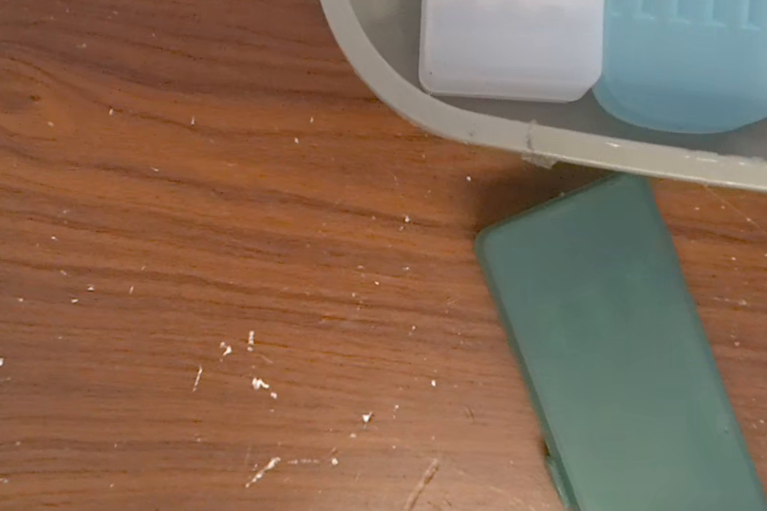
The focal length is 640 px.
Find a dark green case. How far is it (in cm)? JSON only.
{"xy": [656, 479], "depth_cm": 23.9}
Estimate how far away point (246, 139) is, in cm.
26.2
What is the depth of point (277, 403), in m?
0.258
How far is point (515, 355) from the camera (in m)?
0.249
